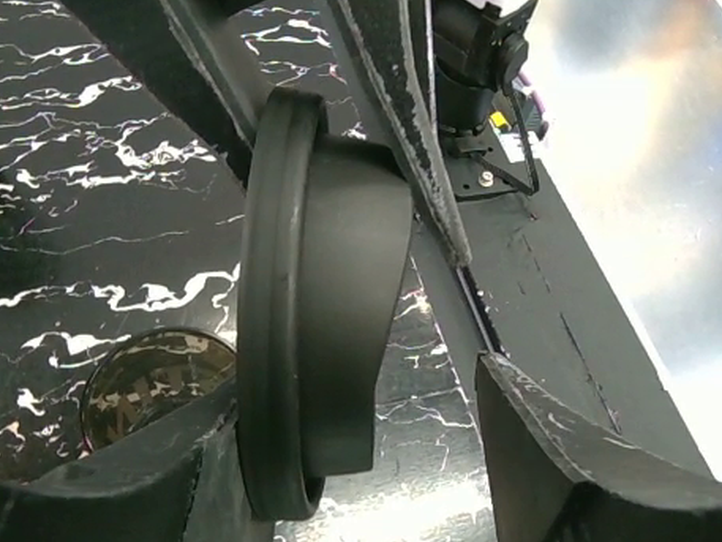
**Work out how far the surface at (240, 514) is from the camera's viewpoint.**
0.097 m

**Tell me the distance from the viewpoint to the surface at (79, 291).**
0.454 m

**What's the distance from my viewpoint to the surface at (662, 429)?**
0.448 m

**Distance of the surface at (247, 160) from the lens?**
0.111 m

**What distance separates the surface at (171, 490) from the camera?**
0.068 m

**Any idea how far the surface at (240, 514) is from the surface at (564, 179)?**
0.544 m

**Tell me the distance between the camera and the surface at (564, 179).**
0.581 m

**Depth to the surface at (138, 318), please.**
0.449 m

